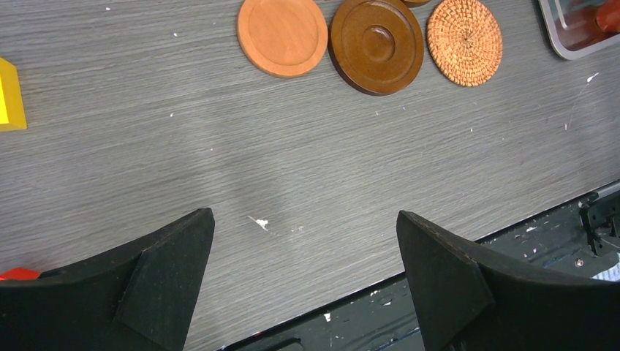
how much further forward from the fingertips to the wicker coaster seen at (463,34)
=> 28.2 cm
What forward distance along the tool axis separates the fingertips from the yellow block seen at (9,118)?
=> 9.7 cm
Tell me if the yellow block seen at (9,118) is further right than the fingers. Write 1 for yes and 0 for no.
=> 0
